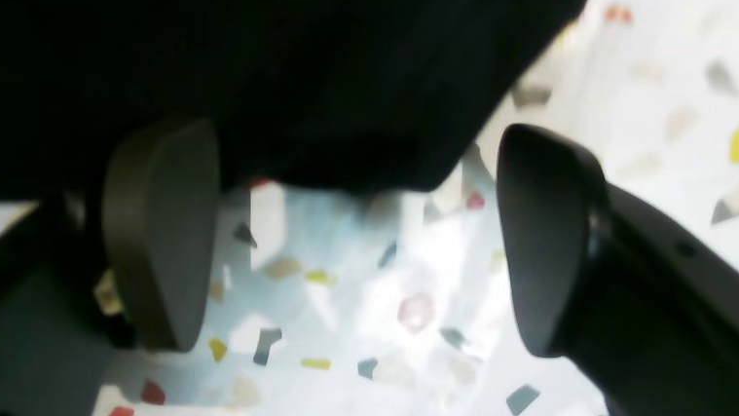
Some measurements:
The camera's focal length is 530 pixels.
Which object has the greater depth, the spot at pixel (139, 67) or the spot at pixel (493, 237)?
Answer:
spot at pixel (493, 237)
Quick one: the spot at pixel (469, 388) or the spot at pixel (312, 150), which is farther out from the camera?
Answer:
spot at pixel (469, 388)
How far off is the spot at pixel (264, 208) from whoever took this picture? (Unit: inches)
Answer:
6.2
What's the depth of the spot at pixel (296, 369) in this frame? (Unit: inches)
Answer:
6.8
